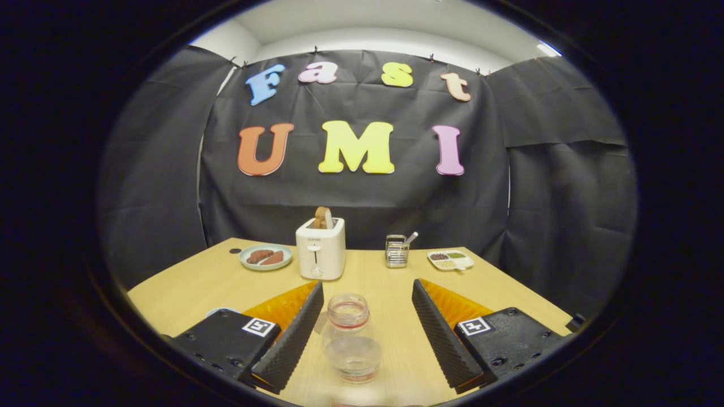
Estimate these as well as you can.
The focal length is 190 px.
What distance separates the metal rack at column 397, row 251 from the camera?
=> 0.595 metres
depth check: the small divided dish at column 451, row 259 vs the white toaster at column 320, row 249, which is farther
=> the small divided dish
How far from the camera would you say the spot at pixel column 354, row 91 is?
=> 0.797 metres
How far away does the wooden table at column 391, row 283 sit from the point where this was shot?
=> 0.475 metres
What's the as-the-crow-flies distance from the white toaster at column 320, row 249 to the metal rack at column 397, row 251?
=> 0.264 metres
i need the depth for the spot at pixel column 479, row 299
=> 0.359 metres
